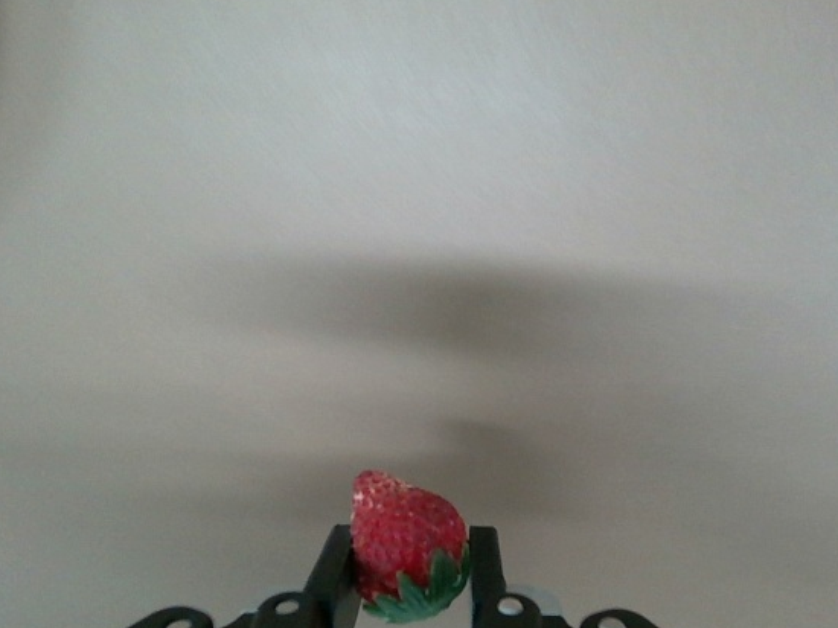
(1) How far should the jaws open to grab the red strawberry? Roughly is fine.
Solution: 1in
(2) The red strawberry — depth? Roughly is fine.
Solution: 5in
